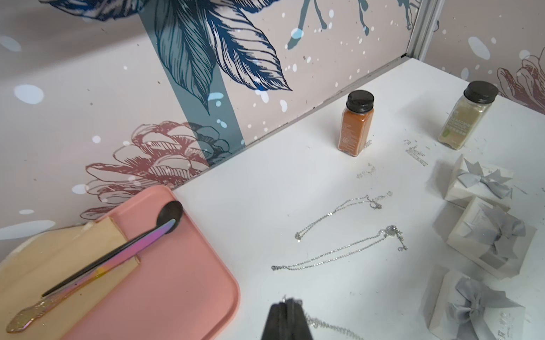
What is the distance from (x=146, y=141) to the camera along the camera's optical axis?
40.3 cm

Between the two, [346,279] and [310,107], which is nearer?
[346,279]

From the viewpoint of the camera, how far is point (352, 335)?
27.0 cm

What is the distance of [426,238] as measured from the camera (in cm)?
33.1

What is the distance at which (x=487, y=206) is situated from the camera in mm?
306

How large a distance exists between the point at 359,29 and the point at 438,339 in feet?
1.853

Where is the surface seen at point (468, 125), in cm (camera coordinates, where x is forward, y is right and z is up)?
(38.7, 33.2, 7.1)

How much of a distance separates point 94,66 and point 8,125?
0.116 meters

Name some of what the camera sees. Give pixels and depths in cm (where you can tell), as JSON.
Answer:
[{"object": "spice jars", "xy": [355, 122], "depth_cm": 39.1}, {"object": "necklace", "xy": [351, 333]}, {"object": "pink tray", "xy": [153, 283], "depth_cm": 33.4}]

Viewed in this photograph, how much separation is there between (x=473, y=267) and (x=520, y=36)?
0.512m

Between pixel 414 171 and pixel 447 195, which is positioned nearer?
pixel 447 195

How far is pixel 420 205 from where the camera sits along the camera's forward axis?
0.365 meters

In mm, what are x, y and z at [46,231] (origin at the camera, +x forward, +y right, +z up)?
(378, -345, -90)

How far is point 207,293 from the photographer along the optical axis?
0.317 meters

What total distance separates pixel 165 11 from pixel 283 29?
0.201 m

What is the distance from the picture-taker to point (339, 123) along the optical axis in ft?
1.660

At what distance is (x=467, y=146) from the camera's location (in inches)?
16.89

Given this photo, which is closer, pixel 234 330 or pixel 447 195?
pixel 234 330
